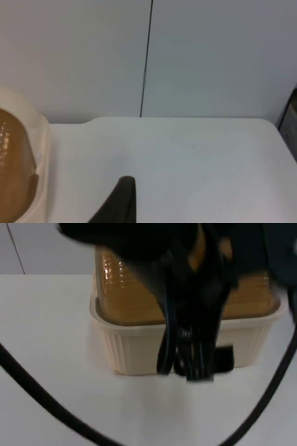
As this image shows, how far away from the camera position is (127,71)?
2.174ft

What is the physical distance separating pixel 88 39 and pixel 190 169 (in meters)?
0.362

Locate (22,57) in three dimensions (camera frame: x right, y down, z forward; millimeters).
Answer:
(-272, -135, 618)

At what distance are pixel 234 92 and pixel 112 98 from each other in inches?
12.46

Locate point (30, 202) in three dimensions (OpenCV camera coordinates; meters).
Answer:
(-0.167, 0.118, 0.405)

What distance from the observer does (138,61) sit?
2.120ft

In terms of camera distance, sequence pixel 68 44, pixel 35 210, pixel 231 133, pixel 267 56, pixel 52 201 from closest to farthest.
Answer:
pixel 35 210 → pixel 52 201 → pixel 68 44 → pixel 267 56 → pixel 231 133

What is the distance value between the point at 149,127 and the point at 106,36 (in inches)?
10.13

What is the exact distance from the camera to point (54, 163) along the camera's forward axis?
62.2 centimetres

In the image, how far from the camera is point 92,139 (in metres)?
0.689

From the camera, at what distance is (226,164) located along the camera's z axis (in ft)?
2.181

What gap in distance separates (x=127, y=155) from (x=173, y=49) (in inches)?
10.34

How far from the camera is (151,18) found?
0.578 metres

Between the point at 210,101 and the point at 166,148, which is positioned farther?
the point at 210,101

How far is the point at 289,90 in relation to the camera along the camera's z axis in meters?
0.749

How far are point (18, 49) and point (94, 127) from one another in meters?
0.246

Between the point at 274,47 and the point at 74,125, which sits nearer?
the point at 274,47

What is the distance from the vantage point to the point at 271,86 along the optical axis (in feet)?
2.408

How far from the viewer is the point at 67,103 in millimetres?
716

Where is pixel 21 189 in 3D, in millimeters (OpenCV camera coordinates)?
(-177, 98, 400)

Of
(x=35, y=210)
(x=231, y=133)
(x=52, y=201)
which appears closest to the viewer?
(x=35, y=210)

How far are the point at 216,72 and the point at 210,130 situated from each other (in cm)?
15.7
